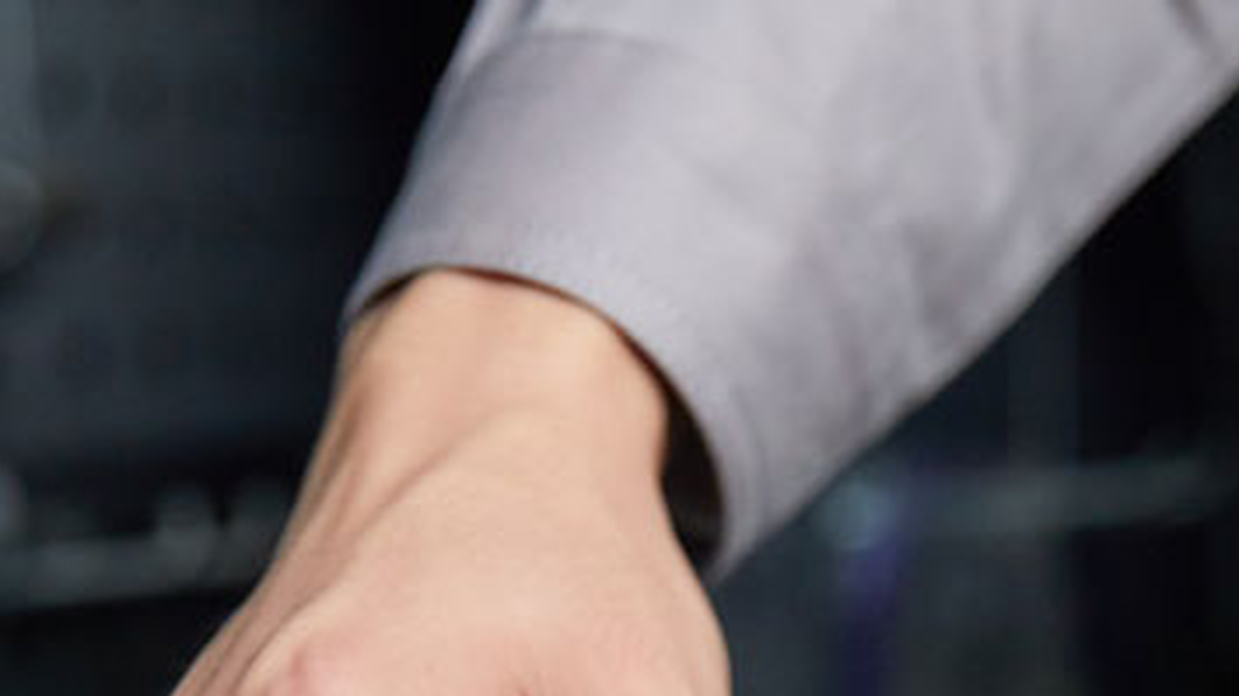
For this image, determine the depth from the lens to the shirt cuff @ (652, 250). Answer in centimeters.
76.7 centimeters
